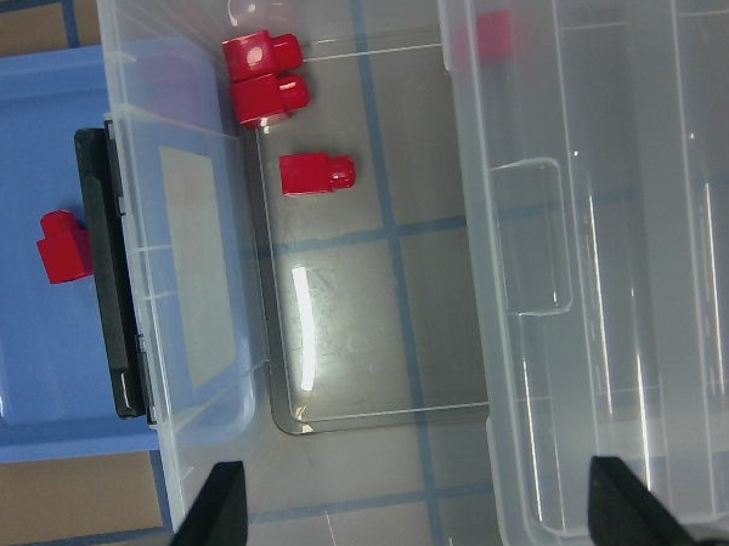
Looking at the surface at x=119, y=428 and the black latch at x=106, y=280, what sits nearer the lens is the black latch at x=106, y=280.
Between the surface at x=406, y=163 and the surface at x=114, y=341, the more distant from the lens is the surface at x=406, y=163.
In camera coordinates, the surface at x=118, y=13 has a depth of 30.0 cm.
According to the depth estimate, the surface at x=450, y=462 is 49.0 cm from the camera.
